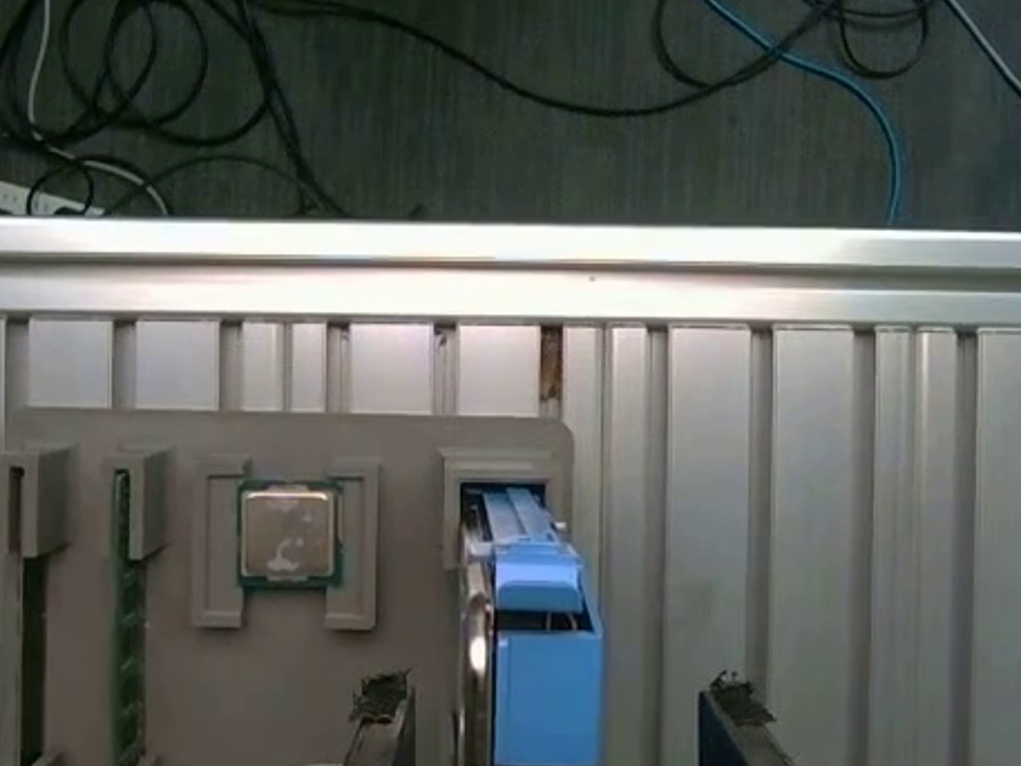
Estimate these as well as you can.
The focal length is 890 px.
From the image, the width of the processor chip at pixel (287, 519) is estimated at 3 centimeters.
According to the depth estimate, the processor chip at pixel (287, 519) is 31 centimeters from the camera.
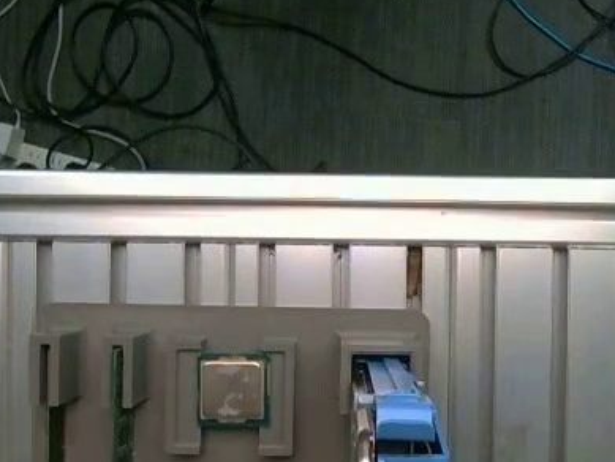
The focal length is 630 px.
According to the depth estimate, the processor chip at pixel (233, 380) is 31 centimeters from the camera.
